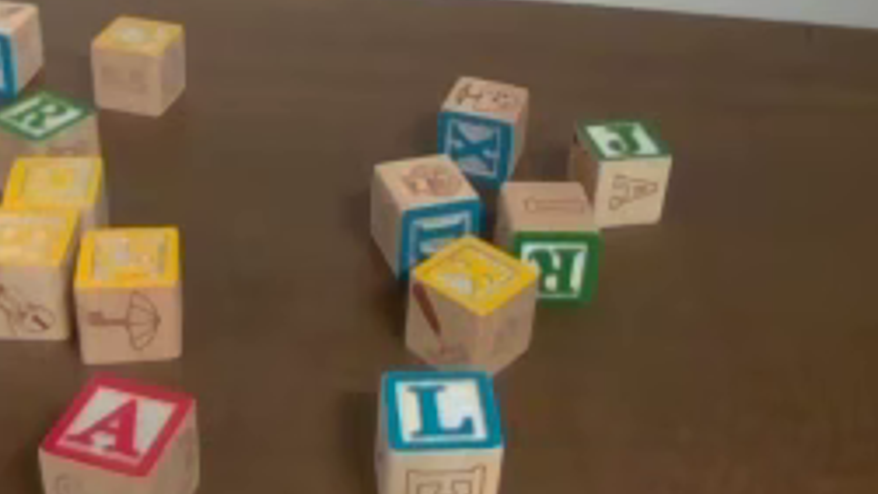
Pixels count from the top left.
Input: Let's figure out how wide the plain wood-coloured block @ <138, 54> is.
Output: Approximately 0.038 m
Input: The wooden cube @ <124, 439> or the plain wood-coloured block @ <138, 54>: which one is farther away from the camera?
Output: The plain wood-coloured block
